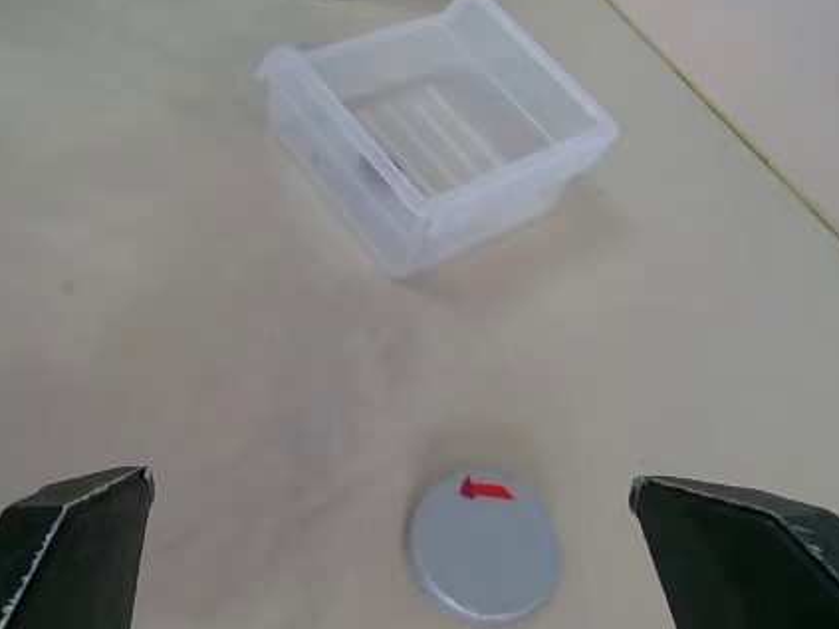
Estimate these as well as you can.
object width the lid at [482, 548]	5.0 cm
